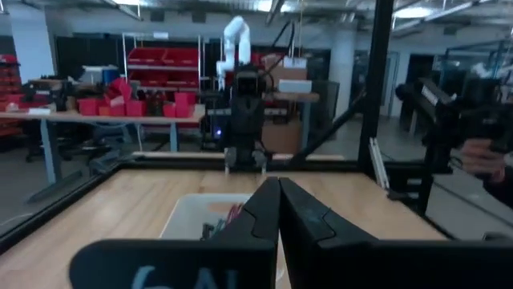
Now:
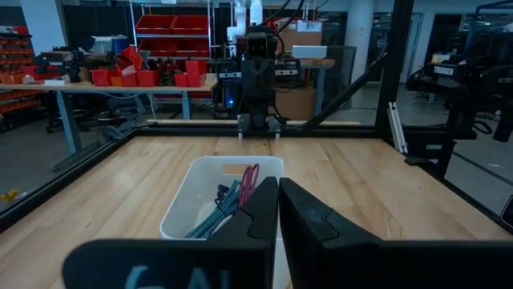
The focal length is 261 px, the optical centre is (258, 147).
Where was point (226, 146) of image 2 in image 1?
[213, 180]
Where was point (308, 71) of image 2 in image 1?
[294, 103]
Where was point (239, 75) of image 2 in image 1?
[228, 111]
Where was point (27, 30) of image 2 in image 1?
[16, 58]
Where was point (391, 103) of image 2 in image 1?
[372, 139]
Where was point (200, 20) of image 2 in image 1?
[191, 53]
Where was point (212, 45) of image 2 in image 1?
[201, 77]
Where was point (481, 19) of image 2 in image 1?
[451, 59]
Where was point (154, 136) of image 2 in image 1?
[140, 170]
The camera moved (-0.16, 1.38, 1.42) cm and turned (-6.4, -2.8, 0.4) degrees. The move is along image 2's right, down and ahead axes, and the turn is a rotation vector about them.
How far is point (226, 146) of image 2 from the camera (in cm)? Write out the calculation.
Match in image 1: (213, 180)
Lens distortion: small
With the camera's turn undone = (213, 180) rotated by (6.4, 2.8, -0.4) degrees = (226, 151)
Parallax in y = 151 − 146 = 5 px, too small to triangulate
Depth ≈ 68.8 cm
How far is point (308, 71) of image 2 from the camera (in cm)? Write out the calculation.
Match in image 1: (294, 103)
Lens distortion: small
With the camera's turn undone = (294, 103) rotated by (6.4, 2.8, -0.4) degrees = (308, 72)
Parallax in y = 72 − 71 = 1 px, too small to triangulate
Depth ≈ 252.3 cm
